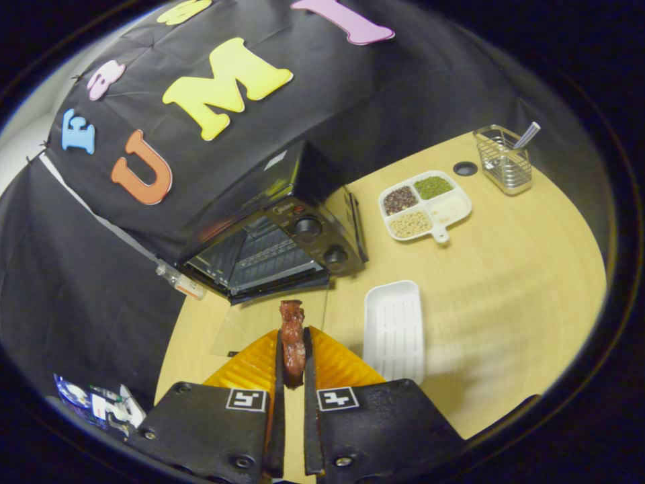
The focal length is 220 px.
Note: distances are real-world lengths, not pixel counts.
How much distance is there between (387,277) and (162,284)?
88.2cm

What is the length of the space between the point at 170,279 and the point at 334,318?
0.548 meters

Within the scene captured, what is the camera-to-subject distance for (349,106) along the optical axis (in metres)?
0.473

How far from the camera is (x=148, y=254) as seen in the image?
0.731 metres

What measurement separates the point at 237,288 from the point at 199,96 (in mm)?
658

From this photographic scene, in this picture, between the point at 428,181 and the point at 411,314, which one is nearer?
the point at 411,314

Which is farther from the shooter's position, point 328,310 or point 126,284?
point 126,284

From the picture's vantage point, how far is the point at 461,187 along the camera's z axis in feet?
1.132

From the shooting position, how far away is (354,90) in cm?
43.4

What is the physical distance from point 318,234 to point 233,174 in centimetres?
49.7

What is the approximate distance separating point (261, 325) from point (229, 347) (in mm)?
107

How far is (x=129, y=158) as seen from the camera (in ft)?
1.680

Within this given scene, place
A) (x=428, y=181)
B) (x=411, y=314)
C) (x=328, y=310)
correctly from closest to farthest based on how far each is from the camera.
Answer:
(x=411, y=314)
(x=328, y=310)
(x=428, y=181)

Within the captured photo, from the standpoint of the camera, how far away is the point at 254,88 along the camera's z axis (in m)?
0.430

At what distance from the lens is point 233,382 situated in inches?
2.58

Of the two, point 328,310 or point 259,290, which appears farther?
point 259,290

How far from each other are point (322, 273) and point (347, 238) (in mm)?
100

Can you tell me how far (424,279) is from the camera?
29.0 centimetres

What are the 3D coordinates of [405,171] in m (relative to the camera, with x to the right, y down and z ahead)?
(0.209, -0.196, 0.480)

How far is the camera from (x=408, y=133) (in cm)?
52.1

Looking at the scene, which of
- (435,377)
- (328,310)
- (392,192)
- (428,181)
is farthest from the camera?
(392,192)

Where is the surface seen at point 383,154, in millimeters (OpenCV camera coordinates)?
(190, -294, 577)

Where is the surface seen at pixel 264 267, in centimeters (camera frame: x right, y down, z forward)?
(-12.4, 6.4, 45.0)
